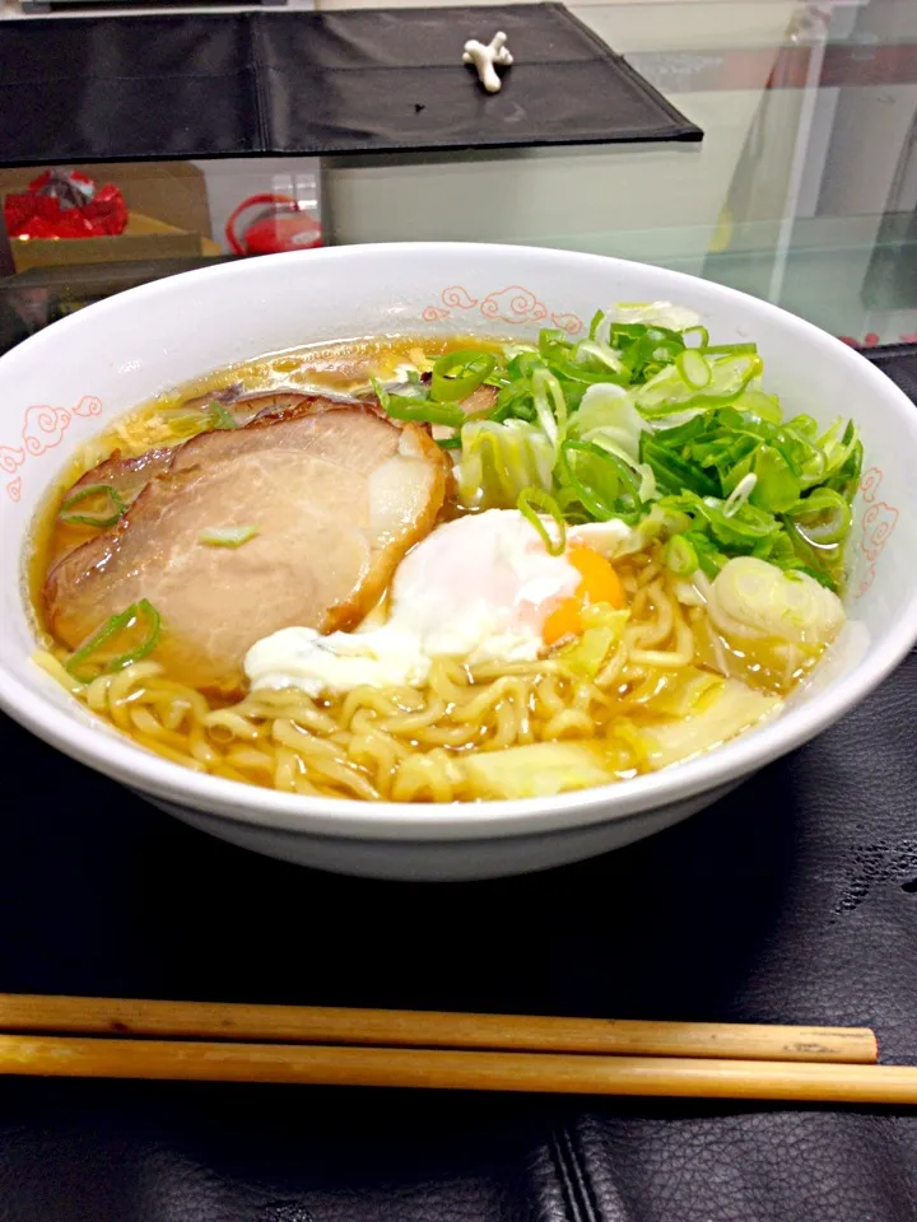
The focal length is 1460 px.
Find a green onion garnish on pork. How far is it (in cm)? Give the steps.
Position in the image: (111, 638)
Edge pixels: (73, 675), (158, 612)
Apparent size = √((158 - 73)² + (675 - 612)²) = 106 px
True size ≈ 2.1 cm
Distance = focal length × true size / apparent size = 1460 × 2.1 / 106 = 28.9 cm
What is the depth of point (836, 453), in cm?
30.8
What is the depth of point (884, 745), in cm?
30.1
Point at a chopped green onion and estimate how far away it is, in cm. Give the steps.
Position in the image: (692, 397)
Edge pixels: (637, 404), (760, 368)
Apparent size = √((760 - 637)² + (404 - 368)²) = 128 px
True size ≈ 2.8 cm
Distance = focal length × true size / apparent size = 1460 × 2.8 / 128 = 31.9 cm
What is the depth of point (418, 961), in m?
0.26
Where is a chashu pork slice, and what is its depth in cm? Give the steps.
Position in the image: (297, 545)
Edge pixels: (52, 629), (442, 457)
Apparent size = √((442 - 52)² + (629 - 457)²) = 426 px
True size ≈ 9.0 cm
Distance = focal length × true size / apparent size = 1460 × 9.0 / 426 = 30.8 cm
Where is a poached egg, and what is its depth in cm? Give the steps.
Position in the image: (455, 609)
Edge pixels: (252, 681), (627, 536)
Apparent size = √((627 - 252)² + (681 - 536)²) = 402 px
True size ≈ 8.3 cm
Distance = focal length × true size / apparent size = 1460 × 8.3 / 402 = 30.1 cm
